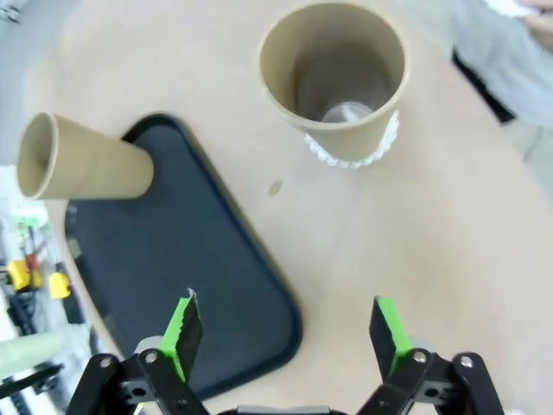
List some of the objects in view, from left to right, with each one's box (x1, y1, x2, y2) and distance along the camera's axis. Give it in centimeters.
beige cup: [16, 113, 154, 200]; 21.5 cm
black tray: [65, 114, 302, 399]; 37.2 cm
beige cup: [258, 3, 410, 162]; 23.5 cm
white lace coaster: [305, 111, 400, 169]; 29.0 cm

